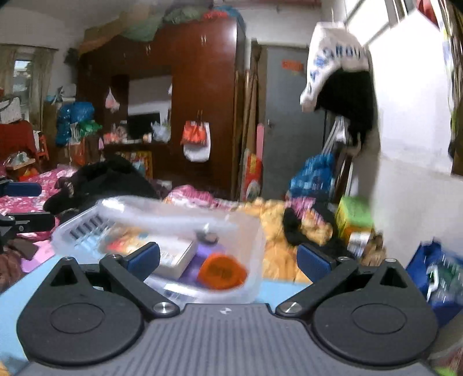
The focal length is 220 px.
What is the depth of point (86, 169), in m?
1.30
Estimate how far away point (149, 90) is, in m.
2.78
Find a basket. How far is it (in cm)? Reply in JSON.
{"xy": [72, 231], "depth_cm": 25.8}
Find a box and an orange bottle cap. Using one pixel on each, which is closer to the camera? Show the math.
Box: pixel (173, 254), depth ≈ 26.1 cm
Orange bottle cap: pixel (223, 272), depth ≈ 19.1 cm
Compare the depths: 19.1 < 26.1
Closer: orange bottle cap
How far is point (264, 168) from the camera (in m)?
2.62
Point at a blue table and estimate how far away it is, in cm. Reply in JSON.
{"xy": [277, 289], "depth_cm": 34.5}
